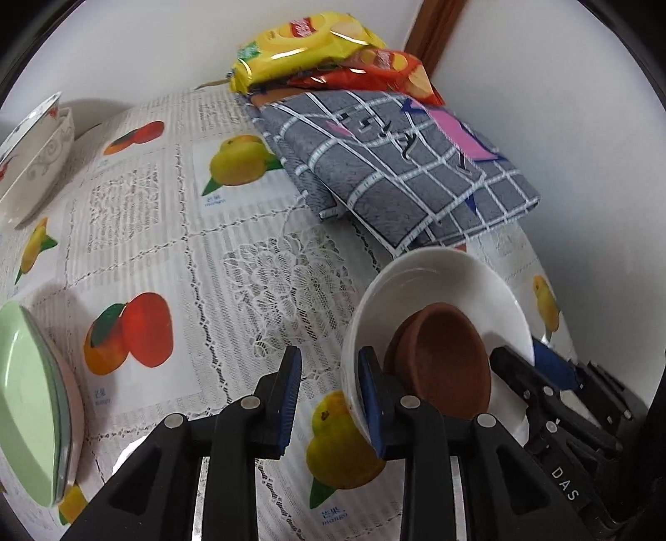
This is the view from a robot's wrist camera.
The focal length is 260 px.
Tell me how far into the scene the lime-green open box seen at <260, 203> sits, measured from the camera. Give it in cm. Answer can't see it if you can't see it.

can't see it

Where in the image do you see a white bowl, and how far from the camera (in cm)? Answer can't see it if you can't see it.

<437, 283>, 13.9 centimeters

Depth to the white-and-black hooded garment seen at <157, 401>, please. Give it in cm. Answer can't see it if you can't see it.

can't see it

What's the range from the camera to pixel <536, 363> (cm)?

around 12.8 centimeters

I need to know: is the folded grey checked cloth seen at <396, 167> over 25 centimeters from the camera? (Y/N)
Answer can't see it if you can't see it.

N

